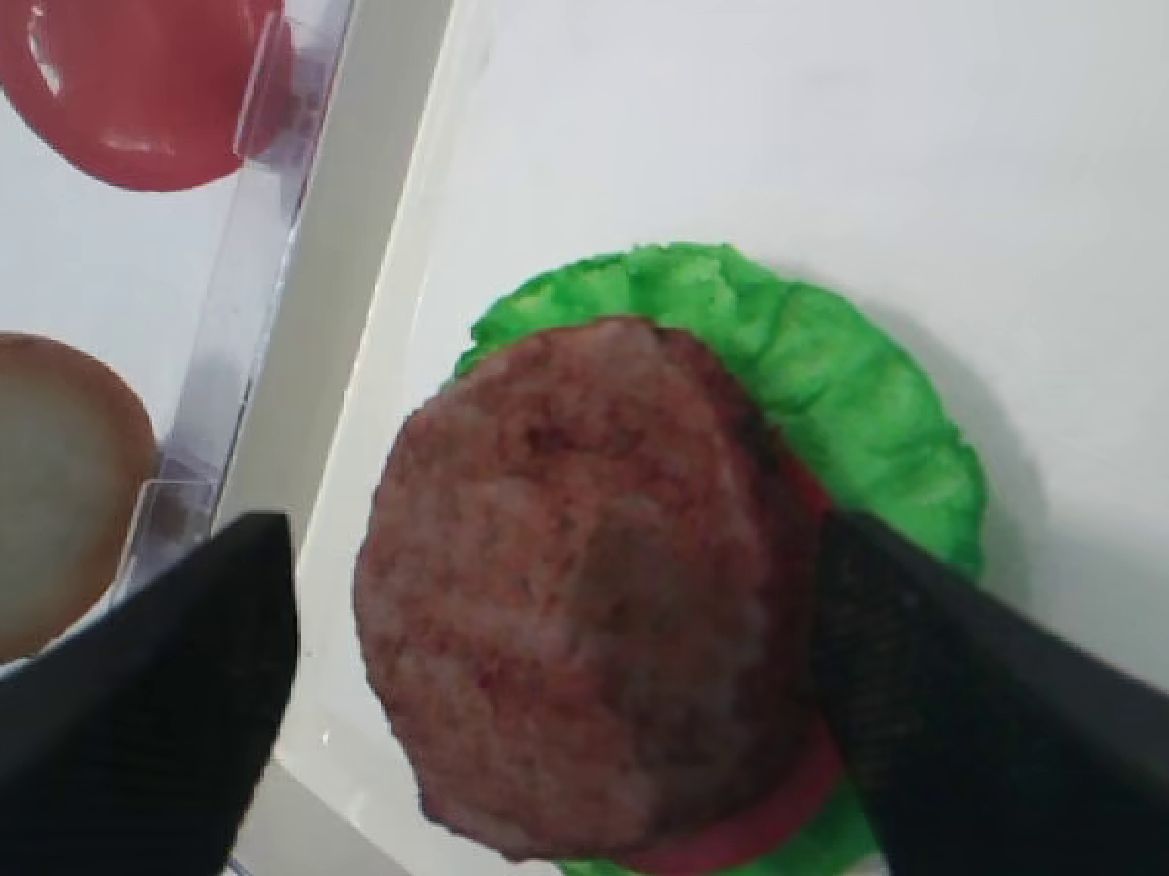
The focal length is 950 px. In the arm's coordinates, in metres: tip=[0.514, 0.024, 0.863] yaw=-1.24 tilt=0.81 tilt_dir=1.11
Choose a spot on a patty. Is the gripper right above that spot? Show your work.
Patty: at (571, 605)
Where the gripper would land: (672, 565)
Offset right in the picture ≈ -0.018 m
Offset up in the picture ≈ -0.007 m
Picture right, in the arm's axes = (cos(yaw), sin(yaw)) = (cos(-1.24), sin(-1.24)) = (0.325, -0.946)
Picture up, in the arm's axes = (-sin(yaw), cos(yaw)) = (0.946, 0.325)
Move = offset right × picture right + offset up × picture up = -0.018 × (0.325, -0.946) + (-0.007) × (0.946, 0.325) = (-0.012, 0.015) m
Target = tip + move = (0.514, 0.024) + (-0.012, 0.015) = (0.502, 0.039) m
Length of the move = √((-0.012)² + 0.015²) = 0.019 m
Lined up (within 0.02 m)? 0.019 < 0.02, so yes
